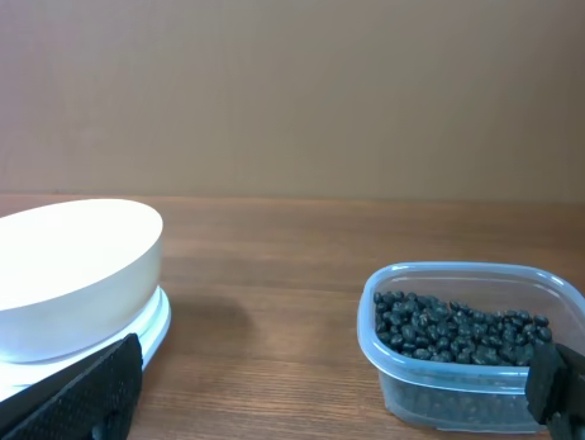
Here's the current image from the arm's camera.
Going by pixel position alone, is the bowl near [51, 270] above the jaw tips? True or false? true
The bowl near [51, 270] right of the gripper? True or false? false
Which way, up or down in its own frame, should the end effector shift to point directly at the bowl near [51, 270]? down
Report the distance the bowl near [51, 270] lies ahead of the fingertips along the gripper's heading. 0.25m
